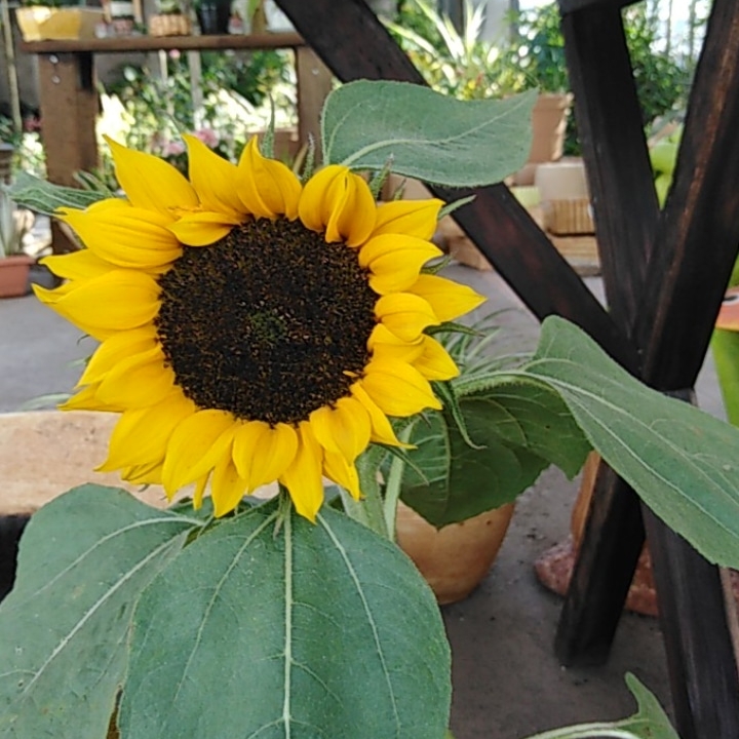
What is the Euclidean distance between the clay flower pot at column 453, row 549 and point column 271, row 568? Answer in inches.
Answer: The distance is about 49.9 in.
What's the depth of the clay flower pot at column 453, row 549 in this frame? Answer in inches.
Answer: Approximately 101.4 in.
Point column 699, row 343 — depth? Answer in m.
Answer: About 1.967 m from the camera.
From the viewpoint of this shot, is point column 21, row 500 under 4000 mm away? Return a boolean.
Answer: true
